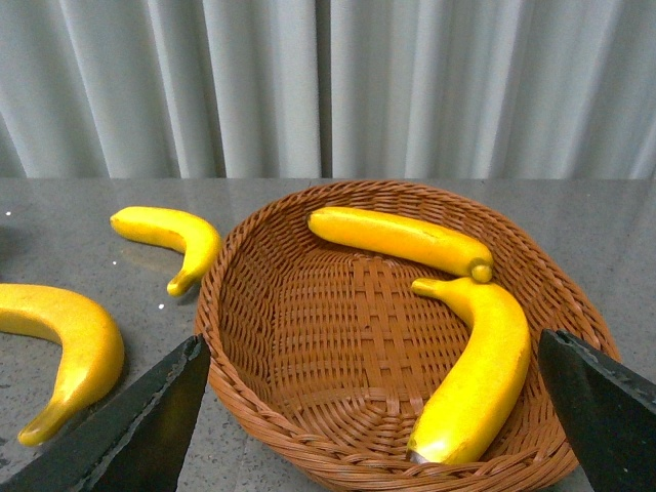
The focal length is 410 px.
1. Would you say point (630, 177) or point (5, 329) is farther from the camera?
point (630, 177)
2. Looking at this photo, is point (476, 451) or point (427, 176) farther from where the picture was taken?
point (427, 176)
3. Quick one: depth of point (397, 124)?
0.635 meters
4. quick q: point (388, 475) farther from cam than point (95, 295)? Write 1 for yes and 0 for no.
0
